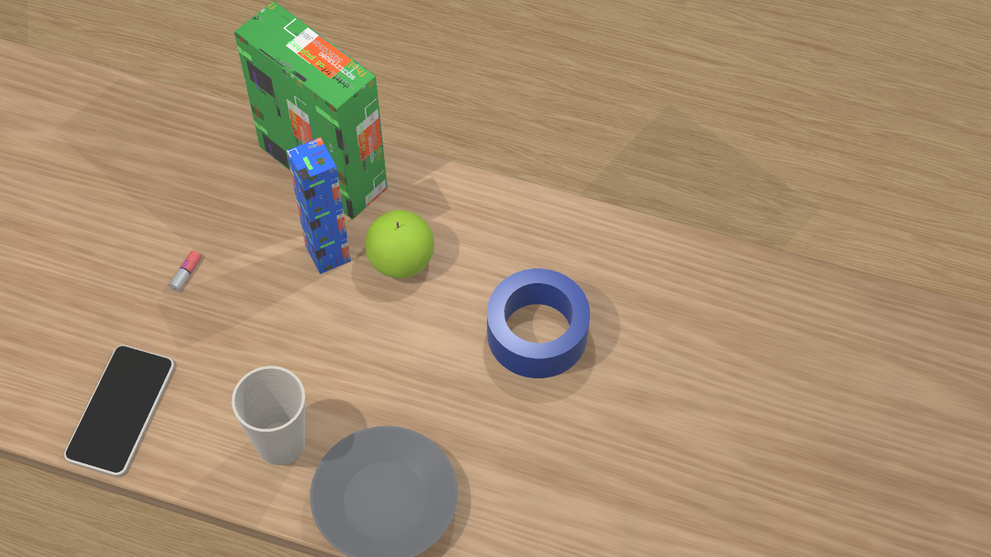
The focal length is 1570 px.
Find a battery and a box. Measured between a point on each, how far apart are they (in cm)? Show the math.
Battery: pixel (185, 271), depth: about 179.4 cm
Box: pixel (320, 204), depth: about 169.2 cm
Difference across the image: about 18.1 cm
Depth difference = 179.4 - 169.2 = 10.2 cm
Straight-line distance = sqrt(difference across the image^2 + depth difference^2) = sqrt(18.1^2 + 10.2^2) = 20.8 cm
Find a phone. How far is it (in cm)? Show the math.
Position in the image: (119, 411)
Edge pixels: (92, 469), (147, 351)
Size in the image = sqrt((147 - 92)^2 + (469 - 351)^2) = 130 px
True size: about 14.6 cm
Distance = focal length * true size / size in the image = 1570 * 14.6 / 130 = 176.3 cm
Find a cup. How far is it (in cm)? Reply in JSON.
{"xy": [272, 408], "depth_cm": 168.4}
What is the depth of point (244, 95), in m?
3.069
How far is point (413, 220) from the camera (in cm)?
176.5
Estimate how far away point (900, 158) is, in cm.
299.6
